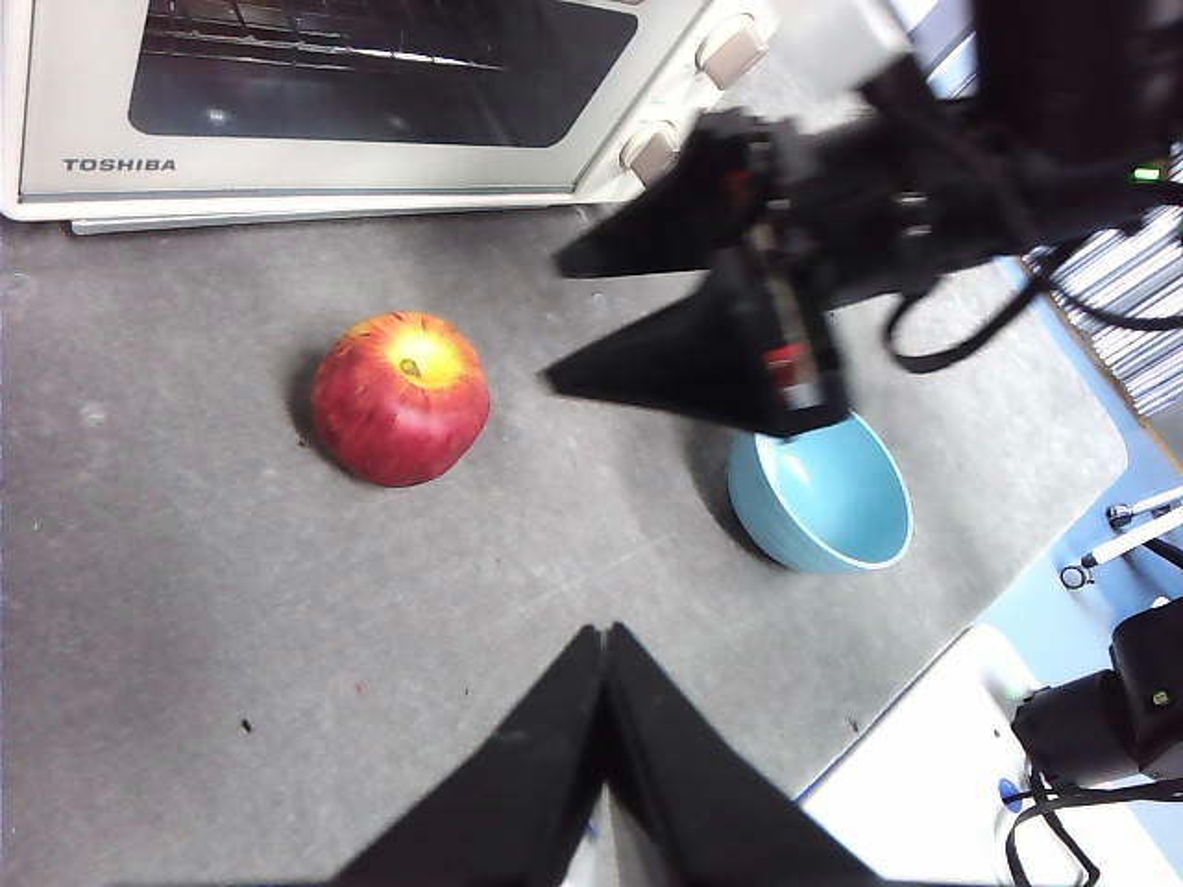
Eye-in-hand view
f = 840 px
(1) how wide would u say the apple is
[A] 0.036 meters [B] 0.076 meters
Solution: B
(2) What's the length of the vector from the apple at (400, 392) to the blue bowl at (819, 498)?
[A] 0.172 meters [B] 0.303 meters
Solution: B
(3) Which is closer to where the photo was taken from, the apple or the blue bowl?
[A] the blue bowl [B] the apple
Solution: B
